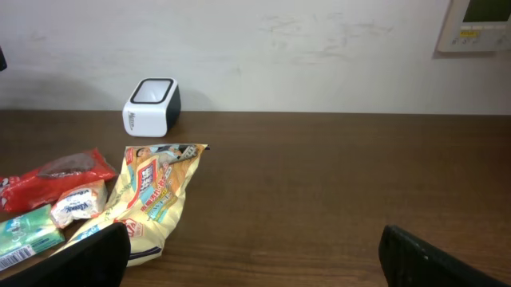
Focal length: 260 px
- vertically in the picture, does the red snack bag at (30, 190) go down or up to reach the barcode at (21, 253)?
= down
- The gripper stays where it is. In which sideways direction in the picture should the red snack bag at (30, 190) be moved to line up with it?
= right
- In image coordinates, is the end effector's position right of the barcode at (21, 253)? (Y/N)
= Y.
